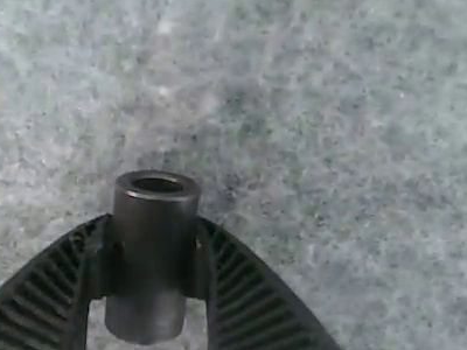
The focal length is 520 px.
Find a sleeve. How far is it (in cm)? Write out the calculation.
Pixel: (150, 279)
Edge pixels: (147, 344), (151, 171)
Size in pixels = √((151 - 147)² + (344 - 171)²) = 173 px
Actual size ≈ 3.9 cm
Depth = focal length · actual size / size in pixels = 520 · 3.9 / 173 = 11.7 cm
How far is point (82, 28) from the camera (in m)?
0.125
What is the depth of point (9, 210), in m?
0.130
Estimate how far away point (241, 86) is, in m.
0.128
